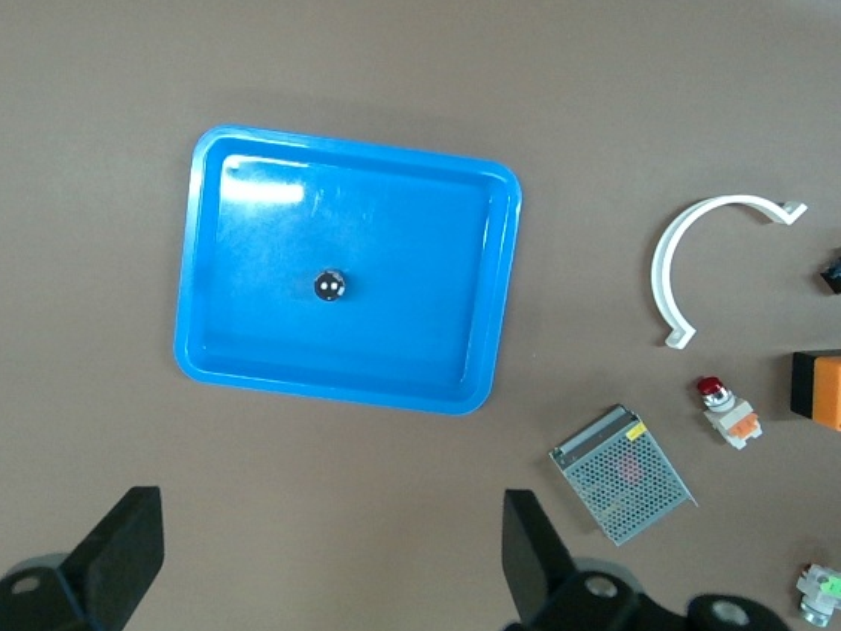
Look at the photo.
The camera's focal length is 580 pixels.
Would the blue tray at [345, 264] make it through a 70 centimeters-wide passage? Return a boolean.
True

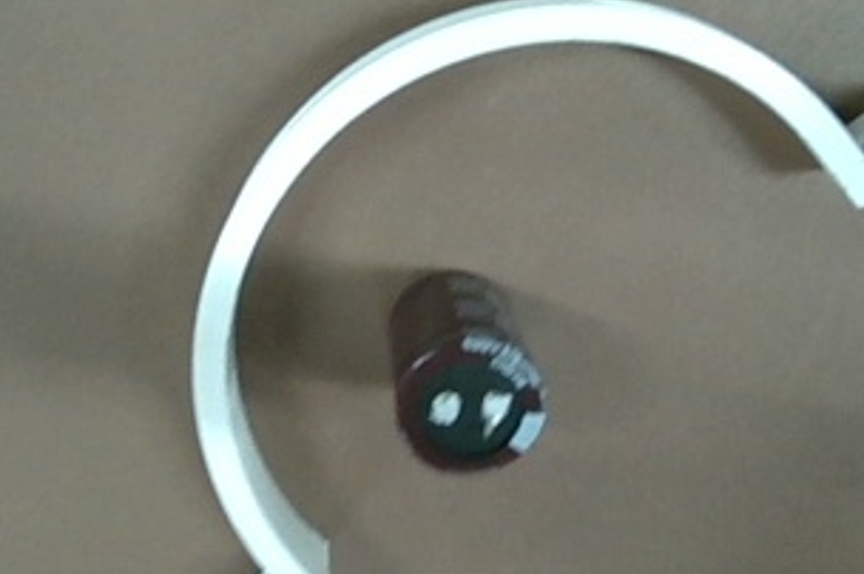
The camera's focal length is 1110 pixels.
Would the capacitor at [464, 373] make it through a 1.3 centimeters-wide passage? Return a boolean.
False

